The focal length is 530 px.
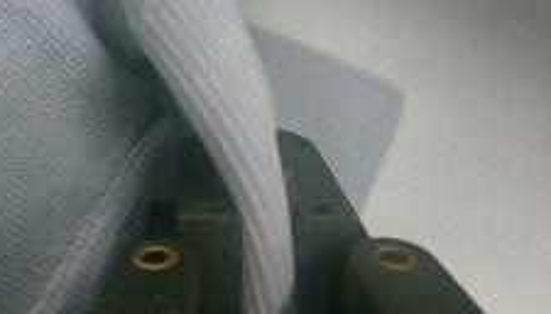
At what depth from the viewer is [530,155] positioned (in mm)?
157

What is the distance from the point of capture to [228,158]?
0.279ft

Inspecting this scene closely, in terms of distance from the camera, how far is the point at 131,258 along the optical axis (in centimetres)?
7.1

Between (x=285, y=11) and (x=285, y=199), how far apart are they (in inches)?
3.14

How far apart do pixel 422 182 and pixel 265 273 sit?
0.252ft

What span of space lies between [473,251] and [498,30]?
6.6cm

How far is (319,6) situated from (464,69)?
0.045 m

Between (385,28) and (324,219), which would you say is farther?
(385,28)

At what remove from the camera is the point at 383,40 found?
6.13 inches

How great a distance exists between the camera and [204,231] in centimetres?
8.2

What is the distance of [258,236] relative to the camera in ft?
0.271

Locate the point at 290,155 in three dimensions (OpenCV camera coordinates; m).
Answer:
(0.002, 0.000, 0.104)

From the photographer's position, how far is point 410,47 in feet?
0.517

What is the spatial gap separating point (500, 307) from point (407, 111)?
5.5cm

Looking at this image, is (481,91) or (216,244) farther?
(481,91)

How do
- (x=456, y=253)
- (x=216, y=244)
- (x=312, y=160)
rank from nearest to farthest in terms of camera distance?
(x=216, y=244)
(x=312, y=160)
(x=456, y=253)

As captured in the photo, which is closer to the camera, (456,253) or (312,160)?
(312,160)

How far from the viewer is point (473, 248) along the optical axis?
5.72 inches

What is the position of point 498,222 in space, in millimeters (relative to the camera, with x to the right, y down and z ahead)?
(57, 17, 149)

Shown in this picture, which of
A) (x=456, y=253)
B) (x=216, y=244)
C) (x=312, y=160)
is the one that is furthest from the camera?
(x=456, y=253)

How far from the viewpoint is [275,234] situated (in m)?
0.083

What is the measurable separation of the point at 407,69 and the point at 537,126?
40 mm

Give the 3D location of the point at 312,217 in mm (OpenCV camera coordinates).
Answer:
(5, 9, 86)
